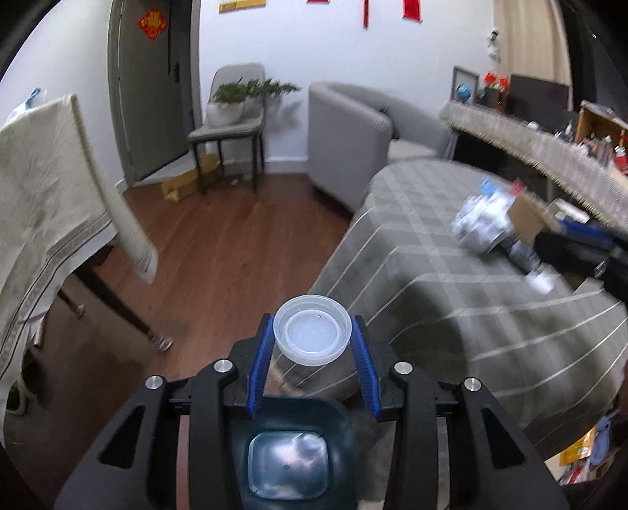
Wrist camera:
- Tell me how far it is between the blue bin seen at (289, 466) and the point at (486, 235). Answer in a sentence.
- The point at (486, 235) lies at a distance from the blue bin seen at (289, 466) of about 584mm.
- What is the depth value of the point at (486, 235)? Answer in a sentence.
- The point at (486, 235) has a depth from the camera of 157mm.
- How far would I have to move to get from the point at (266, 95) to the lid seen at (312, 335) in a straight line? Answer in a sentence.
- As the crow flies, the point at (266, 95) to the lid seen at (312, 335) is 1639mm.
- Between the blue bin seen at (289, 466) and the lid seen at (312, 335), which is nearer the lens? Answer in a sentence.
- Of the lid seen at (312, 335) and the blue bin seen at (289, 466), nearest the camera position is the lid.
